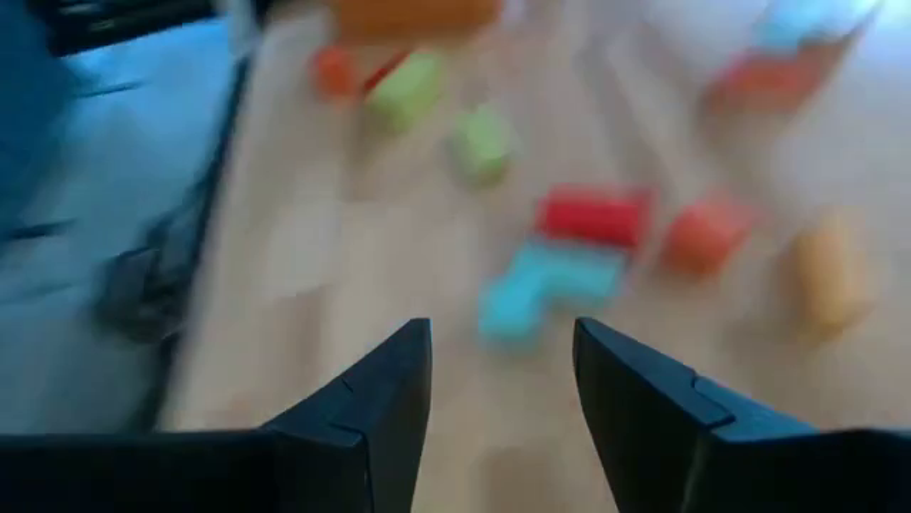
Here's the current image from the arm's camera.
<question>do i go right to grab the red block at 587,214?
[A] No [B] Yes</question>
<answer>[B] Yes</answer>
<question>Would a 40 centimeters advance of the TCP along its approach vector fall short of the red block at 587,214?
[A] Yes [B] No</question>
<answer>[B] No</answer>
